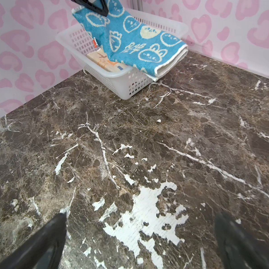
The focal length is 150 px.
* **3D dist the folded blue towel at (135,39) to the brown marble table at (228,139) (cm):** 29.9
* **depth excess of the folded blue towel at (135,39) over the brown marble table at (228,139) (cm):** 5.6
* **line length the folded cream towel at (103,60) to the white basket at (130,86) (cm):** 19.0
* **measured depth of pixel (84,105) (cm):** 44.0
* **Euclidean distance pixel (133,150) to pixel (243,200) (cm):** 21.2
